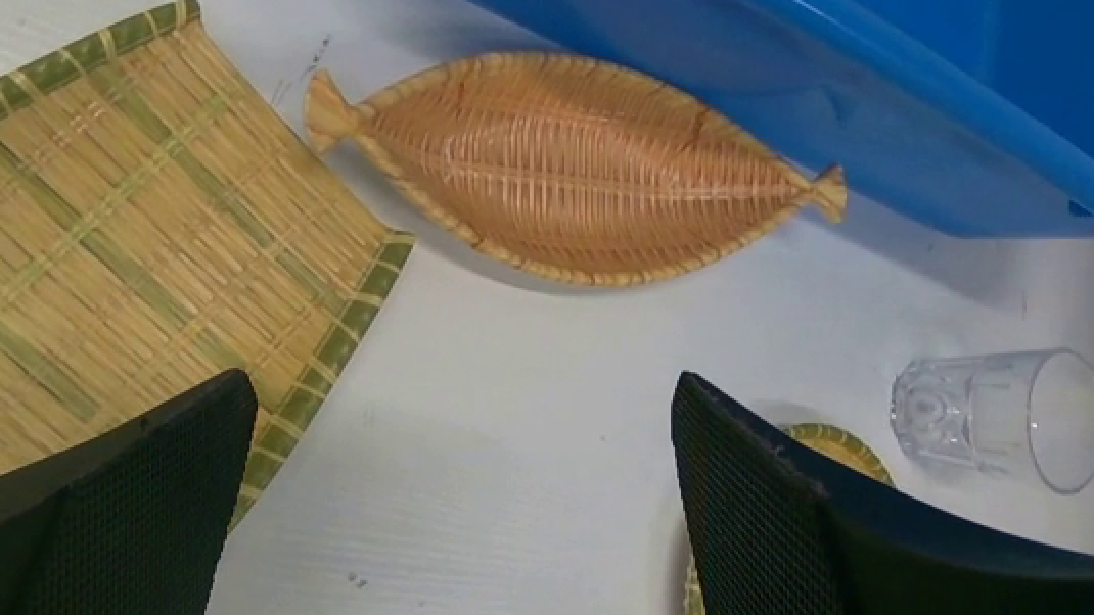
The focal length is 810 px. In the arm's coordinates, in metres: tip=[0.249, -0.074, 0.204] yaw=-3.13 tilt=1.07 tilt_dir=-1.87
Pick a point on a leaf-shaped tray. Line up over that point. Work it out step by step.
Leaf-shaped tray: at (579, 170)
Where the gripper would land: (231, 381)
Error right in the picture ~ 0.159 m
Error up in the picture ~ 0.105 m
Picture right, in the arm's axes = (cos(yaw), sin(yaw)) = (cos(-3.13), sin(-3.13)) = (-1.000, -0.012)
Picture up, in the arm's axes = (-sin(yaw), cos(yaw)) = (0.012, -1.000)
Move = error right * picture right + error up * picture up = 0.159 * (-1.000, -0.012) + 0.105 * (0.012, -1.000) = (-0.158, -0.107) m
New position = tip + move = (0.249, -0.074) + (-0.158, -0.107) = (0.091, -0.181) m
Distance to move = sqrt((-0.158)**2 + (-0.107)**2) = 0.191 m
Lined up already (within 0.02 m)? 0.191 >= 0.02, so no
